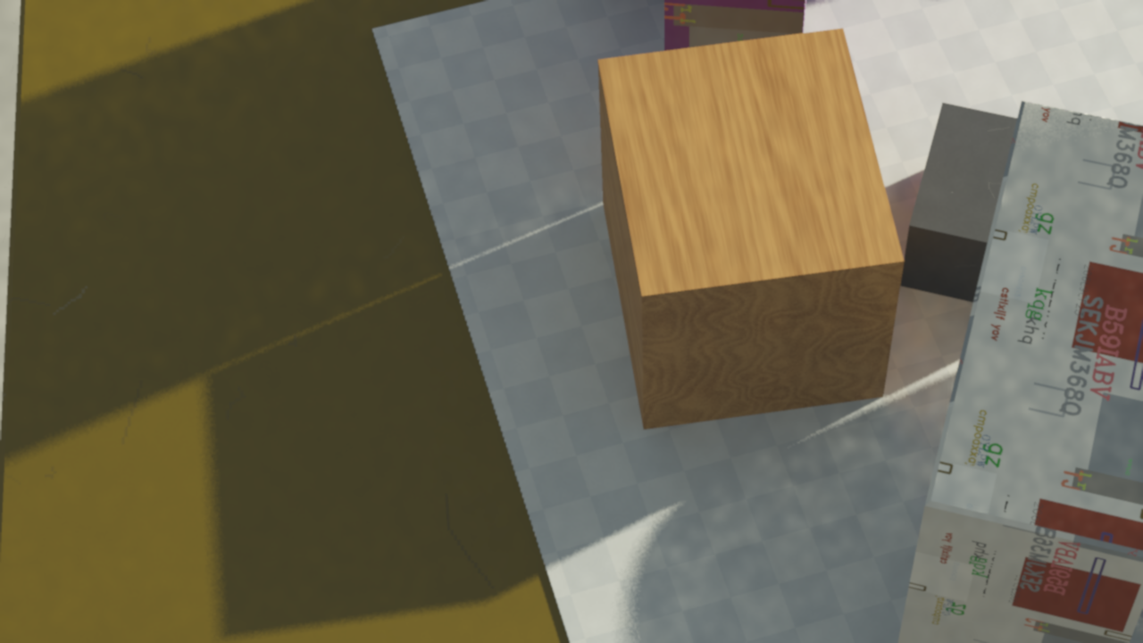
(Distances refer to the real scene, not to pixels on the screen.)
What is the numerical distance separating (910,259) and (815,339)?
0.166ft

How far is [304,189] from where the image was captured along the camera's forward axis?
66.4cm

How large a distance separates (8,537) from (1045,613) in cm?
29.1

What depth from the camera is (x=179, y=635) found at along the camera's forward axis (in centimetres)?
59.0

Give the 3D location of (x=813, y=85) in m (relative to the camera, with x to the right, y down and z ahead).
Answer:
(0.061, -0.059, 0.596)

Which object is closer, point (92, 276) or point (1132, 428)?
point (1132, 428)

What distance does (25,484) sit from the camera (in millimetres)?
615

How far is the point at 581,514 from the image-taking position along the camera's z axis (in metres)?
0.604

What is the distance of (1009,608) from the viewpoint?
0.431m

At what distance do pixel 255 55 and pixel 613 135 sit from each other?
0.147 meters

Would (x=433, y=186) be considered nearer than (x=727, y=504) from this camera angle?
No

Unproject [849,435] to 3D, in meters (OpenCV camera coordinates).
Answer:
(0.072, 0.029, 0.614)

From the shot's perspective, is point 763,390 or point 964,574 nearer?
point 964,574

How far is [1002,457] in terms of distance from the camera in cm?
41.3

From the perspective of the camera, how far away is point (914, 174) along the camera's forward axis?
25.91 inches

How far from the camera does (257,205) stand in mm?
661

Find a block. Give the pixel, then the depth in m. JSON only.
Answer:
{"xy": [747, 228], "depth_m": 0.573}

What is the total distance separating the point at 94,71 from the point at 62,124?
0.020 meters
